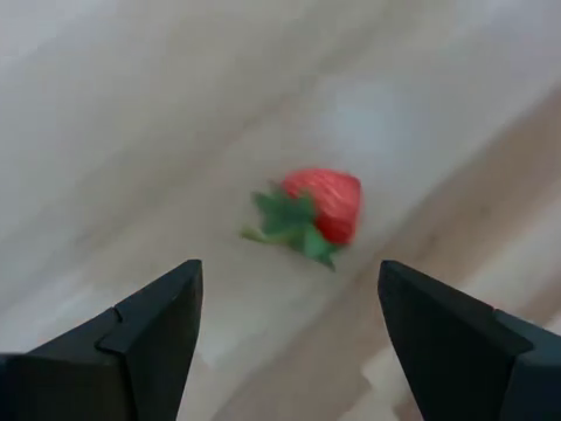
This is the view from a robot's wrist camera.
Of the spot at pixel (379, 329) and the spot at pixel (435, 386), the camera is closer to the spot at pixel (435, 386).
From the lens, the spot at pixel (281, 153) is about 15.3 cm away.
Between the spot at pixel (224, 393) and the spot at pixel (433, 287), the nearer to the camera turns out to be the spot at pixel (433, 287).
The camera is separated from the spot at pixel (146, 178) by 14.4 cm.
